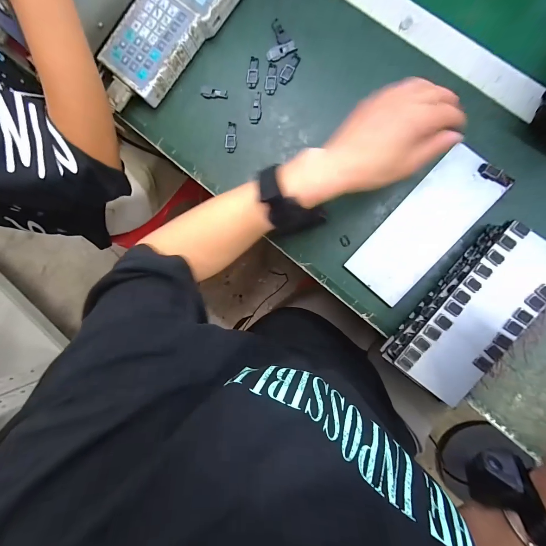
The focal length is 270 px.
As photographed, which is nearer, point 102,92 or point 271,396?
point 271,396

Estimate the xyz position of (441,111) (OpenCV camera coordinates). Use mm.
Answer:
(151, -145, 242)

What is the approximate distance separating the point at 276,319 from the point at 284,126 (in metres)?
0.337

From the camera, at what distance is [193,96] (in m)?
0.379

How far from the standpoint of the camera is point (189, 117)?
15.03 inches

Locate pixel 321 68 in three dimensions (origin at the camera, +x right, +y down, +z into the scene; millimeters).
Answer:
(63, -265, 349)

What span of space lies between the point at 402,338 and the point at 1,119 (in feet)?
1.685

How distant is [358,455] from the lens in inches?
9.13

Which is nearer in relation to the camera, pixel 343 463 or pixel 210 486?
pixel 210 486

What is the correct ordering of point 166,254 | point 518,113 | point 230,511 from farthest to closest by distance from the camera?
point 518,113
point 166,254
point 230,511

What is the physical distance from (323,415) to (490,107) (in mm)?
407

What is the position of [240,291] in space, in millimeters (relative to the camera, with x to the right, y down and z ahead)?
(-135, 77, 1109)

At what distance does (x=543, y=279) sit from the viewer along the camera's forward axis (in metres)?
0.288

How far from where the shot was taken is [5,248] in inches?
47.29

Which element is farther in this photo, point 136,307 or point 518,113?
point 518,113

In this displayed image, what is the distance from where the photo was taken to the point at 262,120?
36.5 cm

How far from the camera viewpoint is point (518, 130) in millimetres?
329

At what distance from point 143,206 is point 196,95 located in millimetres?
287

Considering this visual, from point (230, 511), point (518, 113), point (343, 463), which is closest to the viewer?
point (230, 511)

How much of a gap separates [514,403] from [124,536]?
1.362 feet

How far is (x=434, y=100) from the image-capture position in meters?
0.239

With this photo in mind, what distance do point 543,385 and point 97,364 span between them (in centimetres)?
47.3

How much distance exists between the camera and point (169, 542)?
0.139 meters
